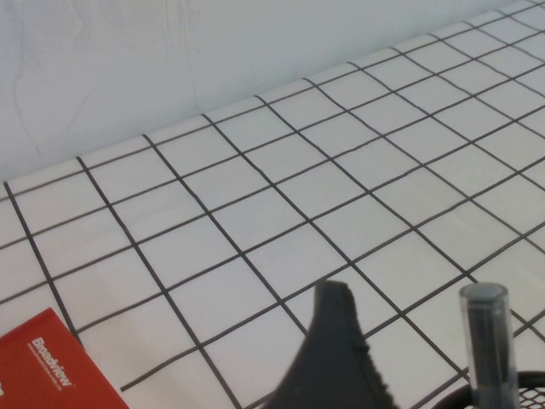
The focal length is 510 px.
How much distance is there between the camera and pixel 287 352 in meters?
0.248

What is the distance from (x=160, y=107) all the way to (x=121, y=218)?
9.3 cm

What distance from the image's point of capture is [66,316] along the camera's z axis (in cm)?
26.2

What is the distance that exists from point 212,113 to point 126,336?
19.2cm

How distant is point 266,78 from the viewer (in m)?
0.402

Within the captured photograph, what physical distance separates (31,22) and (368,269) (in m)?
0.226

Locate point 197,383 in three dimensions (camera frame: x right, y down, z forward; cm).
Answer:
(-3.1, 7.9, 23.6)

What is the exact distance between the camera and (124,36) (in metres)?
0.314

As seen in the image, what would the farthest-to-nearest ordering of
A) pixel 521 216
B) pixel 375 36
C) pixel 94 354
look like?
pixel 375 36
pixel 521 216
pixel 94 354

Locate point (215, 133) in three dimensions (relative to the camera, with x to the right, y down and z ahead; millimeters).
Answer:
(-37, -56, 371)

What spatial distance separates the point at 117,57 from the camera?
32.0 cm

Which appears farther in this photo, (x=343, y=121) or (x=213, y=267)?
(x=343, y=121)

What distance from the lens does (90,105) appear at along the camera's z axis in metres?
0.331

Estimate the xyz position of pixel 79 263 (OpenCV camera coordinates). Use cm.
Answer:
(-10.3, 2.9, 28.6)

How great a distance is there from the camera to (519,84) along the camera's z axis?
421 millimetres

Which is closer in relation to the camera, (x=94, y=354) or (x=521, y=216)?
(x=94, y=354)

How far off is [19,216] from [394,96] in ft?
0.926

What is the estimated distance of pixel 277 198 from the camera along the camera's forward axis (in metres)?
0.324

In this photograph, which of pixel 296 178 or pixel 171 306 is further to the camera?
pixel 296 178

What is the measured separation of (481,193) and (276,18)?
0.185 metres

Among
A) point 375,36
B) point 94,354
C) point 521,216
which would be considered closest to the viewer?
point 94,354

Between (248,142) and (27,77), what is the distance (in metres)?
0.143

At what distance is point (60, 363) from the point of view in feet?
0.738
